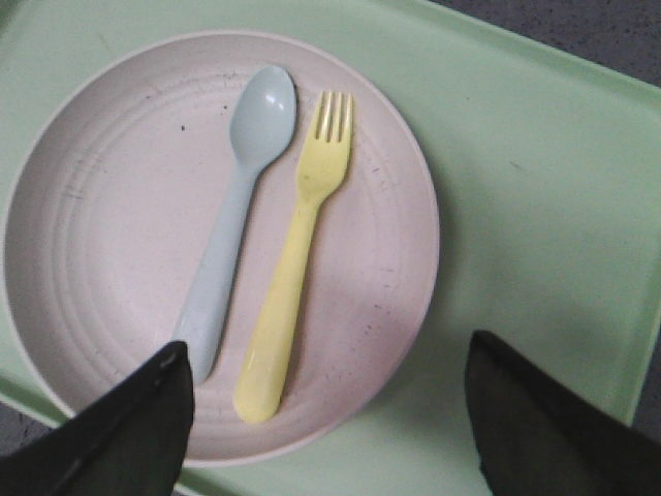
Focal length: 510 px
For a person standing where the camera is and facing the same way, which hand, right or left, is nearer to the pale green tray @ (540, 142)?

Right

Which way should the gripper drift, left or right, to bump into the pale green tray @ (540, 142)?

Right

